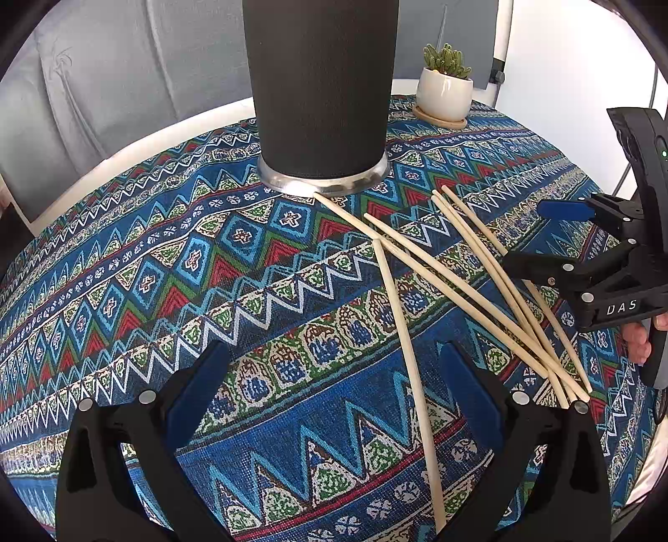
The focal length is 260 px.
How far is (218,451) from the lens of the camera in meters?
0.086

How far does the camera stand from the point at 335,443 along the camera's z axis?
0.092 metres

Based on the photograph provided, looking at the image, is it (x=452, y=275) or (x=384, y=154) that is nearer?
(x=452, y=275)

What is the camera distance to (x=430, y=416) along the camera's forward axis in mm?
97

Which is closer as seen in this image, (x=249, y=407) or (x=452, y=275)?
(x=249, y=407)

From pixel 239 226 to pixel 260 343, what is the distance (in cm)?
8.6

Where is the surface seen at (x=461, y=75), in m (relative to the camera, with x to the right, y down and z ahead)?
(0.175, -0.268, 0.239)

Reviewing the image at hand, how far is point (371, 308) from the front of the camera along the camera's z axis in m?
0.130

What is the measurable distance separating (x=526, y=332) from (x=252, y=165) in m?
0.250

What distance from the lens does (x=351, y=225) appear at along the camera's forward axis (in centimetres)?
16.7

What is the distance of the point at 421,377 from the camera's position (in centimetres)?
10.8

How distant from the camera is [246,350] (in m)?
0.116

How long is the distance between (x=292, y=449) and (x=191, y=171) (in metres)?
0.246

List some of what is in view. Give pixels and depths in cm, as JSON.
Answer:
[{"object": "black cylinder", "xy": [320, 88], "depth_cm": 12.5}]

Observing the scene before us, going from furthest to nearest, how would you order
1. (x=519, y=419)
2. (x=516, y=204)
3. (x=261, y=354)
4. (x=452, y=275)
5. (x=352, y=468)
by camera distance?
(x=516, y=204)
(x=452, y=275)
(x=261, y=354)
(x=352, y=468)
(x=519, y=419)

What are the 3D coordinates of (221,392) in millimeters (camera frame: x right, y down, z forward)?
(-52, 56, 103)

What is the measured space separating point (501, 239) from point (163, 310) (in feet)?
0.768

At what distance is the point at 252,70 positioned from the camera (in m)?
0.127
